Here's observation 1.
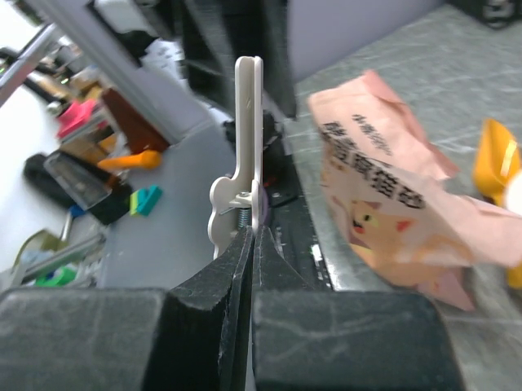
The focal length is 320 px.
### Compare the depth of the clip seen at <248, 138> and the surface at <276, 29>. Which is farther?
I think the surface at <276, 29>.

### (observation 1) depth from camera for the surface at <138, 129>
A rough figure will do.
84 cm, roughly.

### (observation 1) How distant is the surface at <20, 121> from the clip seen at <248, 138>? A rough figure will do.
Looks like 324 cm.

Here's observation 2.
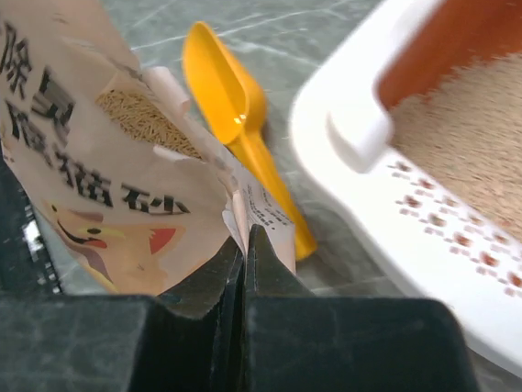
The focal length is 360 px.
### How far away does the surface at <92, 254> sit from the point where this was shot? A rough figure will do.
I'd estimate 22 cm.

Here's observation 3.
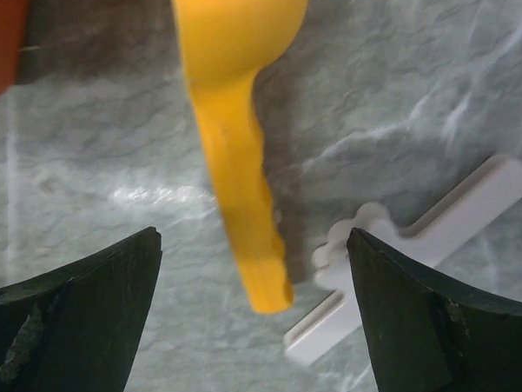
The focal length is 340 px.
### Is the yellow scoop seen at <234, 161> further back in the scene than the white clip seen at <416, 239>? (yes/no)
no

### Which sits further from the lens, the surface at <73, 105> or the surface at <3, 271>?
The surface at <3, 271>, by depth.

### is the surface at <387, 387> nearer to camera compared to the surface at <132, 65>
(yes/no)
yes

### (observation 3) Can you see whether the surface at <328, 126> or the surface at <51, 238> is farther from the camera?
That would be the surface at <51, 238>.

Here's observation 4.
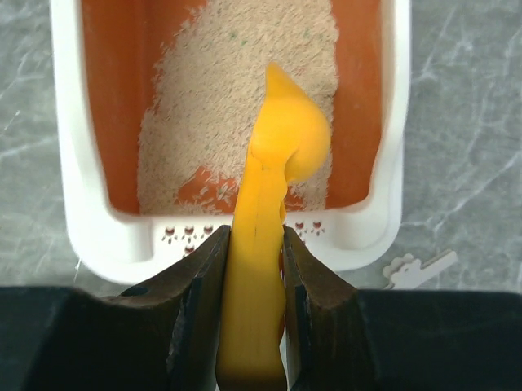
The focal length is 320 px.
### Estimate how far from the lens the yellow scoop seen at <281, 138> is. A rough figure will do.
Somewhere near 17 cm.

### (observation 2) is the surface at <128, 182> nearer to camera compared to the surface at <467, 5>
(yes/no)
yes

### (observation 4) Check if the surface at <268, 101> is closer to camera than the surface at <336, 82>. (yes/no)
yes

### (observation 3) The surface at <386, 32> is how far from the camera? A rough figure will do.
That's 14 cm.

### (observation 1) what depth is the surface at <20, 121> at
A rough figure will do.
263 cm from the camera.

